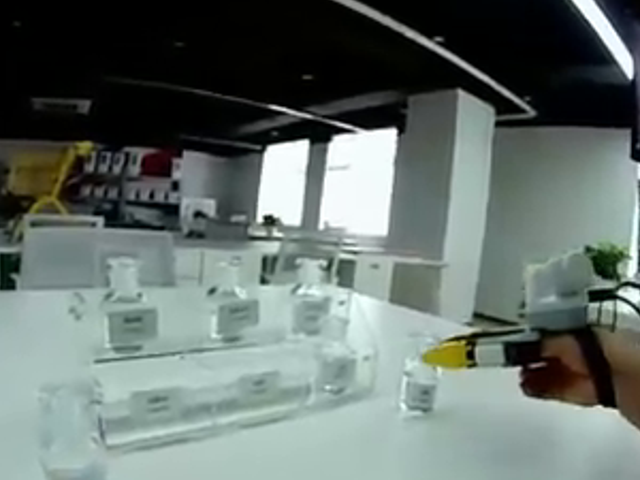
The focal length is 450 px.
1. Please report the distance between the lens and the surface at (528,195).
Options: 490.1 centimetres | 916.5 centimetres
490.1 centimetres
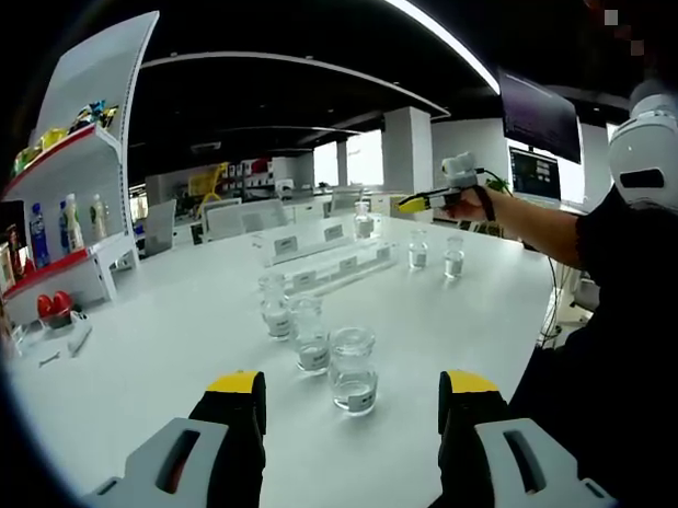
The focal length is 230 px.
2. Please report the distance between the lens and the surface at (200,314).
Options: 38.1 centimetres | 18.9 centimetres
38.1 centimetres
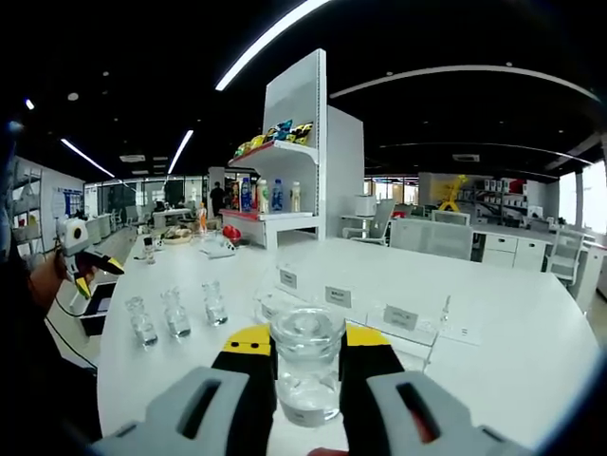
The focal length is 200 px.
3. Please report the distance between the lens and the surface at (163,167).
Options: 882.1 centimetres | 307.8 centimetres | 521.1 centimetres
521.1 centimetres
